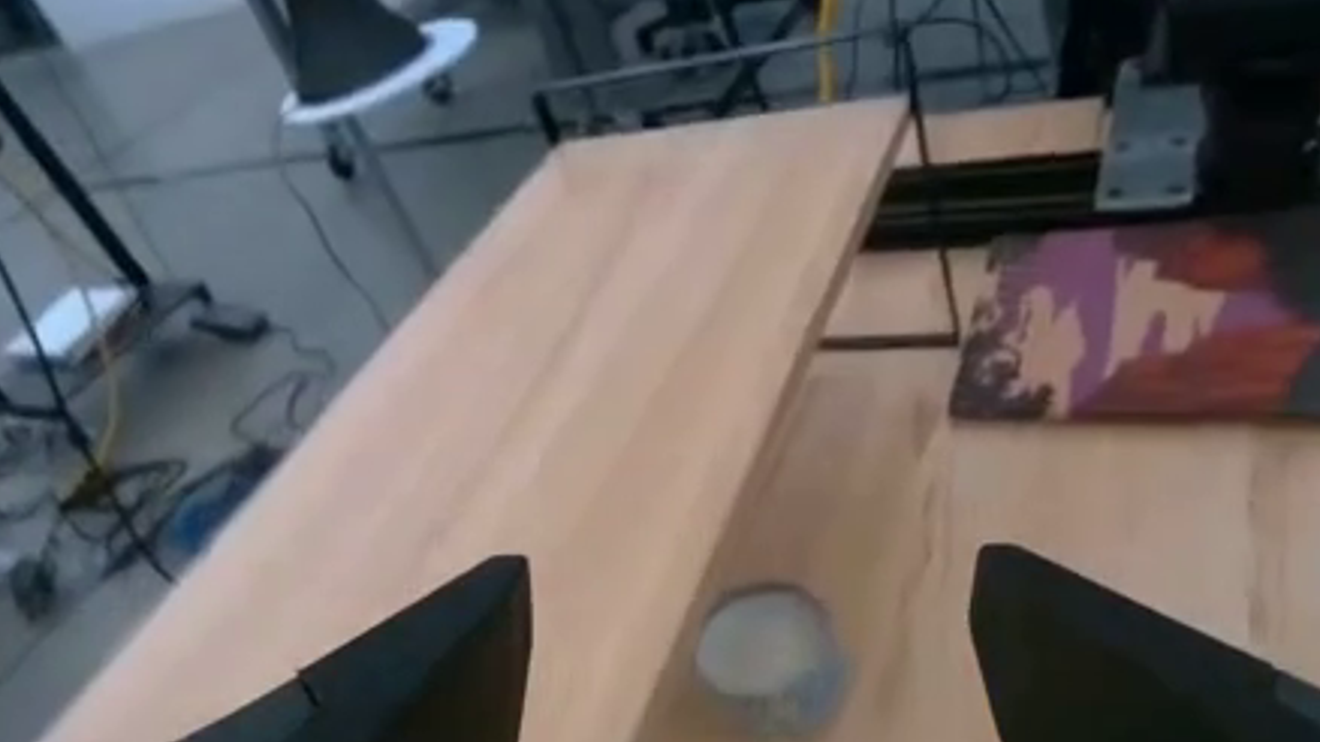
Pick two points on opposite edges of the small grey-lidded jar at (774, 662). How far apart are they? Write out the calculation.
Actual span: about 5.2 cm
Edges: (729, 708), (823, 614)
Apparent span = sqrt((823 - 729)^2 + (708 - 614)^2) = 133 px
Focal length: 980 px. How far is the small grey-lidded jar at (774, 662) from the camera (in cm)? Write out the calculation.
Distance = focal length * actual span / apparent span = 980 * 5.2 / 133 = 38.3 cm
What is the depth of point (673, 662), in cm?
25.4
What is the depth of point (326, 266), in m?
2.83
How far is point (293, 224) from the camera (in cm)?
315.7
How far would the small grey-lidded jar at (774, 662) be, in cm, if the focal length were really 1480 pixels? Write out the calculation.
Distance = focal length * actual span / apparent span = 1480 * 5.2 / 133 = 57.9 cm
